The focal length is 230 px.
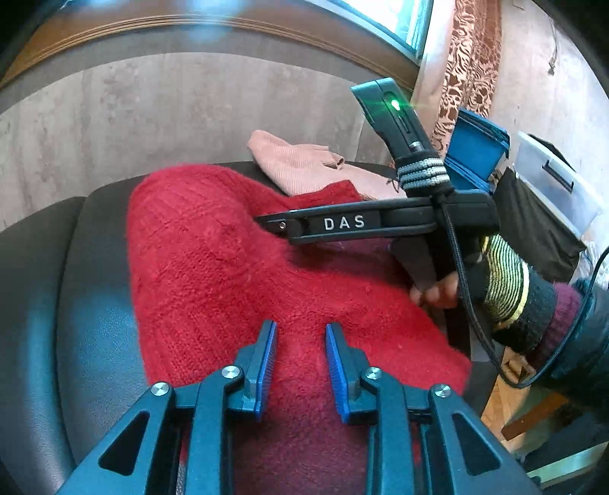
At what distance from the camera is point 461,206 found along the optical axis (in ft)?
0.354

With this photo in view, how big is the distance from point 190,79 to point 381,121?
17.81 inches

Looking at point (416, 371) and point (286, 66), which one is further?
point (286, 66)

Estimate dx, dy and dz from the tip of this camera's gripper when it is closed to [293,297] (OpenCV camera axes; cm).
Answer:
(-0.3, -1.6, 0.3)

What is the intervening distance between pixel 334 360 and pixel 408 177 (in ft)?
0.367

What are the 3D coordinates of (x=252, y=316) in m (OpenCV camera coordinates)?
(-0.024, 0.028, 0.118)

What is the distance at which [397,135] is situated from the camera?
0.121 m

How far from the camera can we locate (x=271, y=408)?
0.288 feet

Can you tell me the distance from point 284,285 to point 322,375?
0.057 meters

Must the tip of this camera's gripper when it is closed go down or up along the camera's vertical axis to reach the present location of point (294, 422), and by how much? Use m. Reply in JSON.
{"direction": "down", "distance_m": 0.034}

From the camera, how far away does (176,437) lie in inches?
2.16

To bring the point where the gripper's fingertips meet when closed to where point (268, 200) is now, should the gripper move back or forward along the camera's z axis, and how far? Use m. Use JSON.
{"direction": "forward", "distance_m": 0.064}

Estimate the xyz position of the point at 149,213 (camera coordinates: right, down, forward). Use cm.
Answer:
(-9.8, -3.3, 12.9)

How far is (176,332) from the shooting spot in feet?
0.318

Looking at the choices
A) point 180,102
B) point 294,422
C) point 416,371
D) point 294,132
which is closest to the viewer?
point 294,422

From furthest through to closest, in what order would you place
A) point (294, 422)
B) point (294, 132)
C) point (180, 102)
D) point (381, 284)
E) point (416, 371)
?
point (294, 132)
point (180, 102)
point (381, 284)
point (416, 371)
point (294, 422)

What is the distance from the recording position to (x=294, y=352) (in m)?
0.110

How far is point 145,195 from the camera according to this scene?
137 millimetres

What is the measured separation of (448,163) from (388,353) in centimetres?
86.8

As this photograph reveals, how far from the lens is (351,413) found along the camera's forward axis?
6.4 centimetres

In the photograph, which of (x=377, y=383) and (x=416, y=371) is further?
(x=416, y=371)

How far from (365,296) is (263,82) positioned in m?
0.532

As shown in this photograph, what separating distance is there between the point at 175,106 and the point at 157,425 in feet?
1.754

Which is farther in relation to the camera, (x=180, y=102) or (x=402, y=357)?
(x=180, y=102)

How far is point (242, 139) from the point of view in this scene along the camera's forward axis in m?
0.496

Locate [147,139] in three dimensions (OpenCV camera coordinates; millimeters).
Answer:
(-324, -265, 370)

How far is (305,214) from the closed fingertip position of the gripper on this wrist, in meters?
0.065
